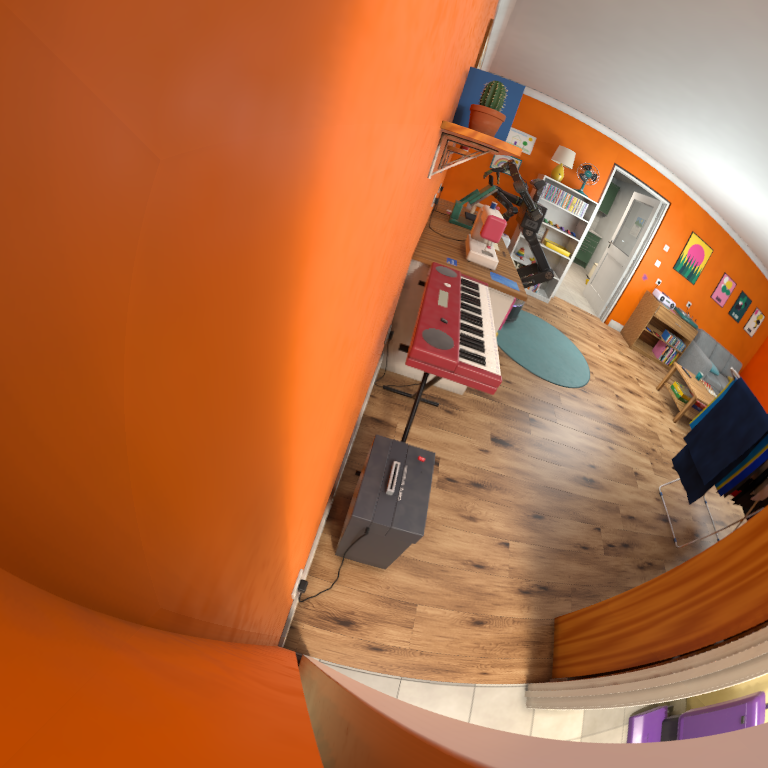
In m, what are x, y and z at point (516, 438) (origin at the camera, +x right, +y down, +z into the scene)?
(0.803, 0.330, 1.880)

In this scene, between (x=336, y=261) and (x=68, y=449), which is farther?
(x=336, y=261)

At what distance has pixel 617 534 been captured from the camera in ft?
4.899

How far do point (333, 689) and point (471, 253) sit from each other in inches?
70.16

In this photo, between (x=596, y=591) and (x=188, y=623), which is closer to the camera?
(x=188, y=623)

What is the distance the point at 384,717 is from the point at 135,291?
139 mm

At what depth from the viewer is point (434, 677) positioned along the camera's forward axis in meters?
0.870

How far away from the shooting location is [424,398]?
1906 mm

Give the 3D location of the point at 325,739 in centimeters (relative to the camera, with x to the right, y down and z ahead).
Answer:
(-3.6, 21.6, 11.5)

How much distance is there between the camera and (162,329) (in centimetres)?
6.4

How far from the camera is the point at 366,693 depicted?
12.8 centimetres

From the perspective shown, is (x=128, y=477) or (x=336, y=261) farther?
(x=336, y=261)

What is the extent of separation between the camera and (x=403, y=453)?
3.579ft

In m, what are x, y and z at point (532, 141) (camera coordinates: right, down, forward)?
(1.685, -2.752, 2.786)

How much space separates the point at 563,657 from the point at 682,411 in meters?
3.071

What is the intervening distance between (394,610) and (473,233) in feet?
6.407

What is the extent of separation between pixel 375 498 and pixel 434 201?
1.770 meters

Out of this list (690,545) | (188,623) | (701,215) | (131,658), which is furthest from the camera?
(701,215)

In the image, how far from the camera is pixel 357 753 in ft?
0.225

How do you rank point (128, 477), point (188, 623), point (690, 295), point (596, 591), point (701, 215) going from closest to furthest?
point (128, 477) < point (188, 623) < point (596, 591) < point (701, 215) < point (690, 295)

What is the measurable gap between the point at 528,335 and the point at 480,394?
1214 millimetres

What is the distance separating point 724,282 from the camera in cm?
290.2

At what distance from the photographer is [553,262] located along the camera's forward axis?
366.0 centimetres
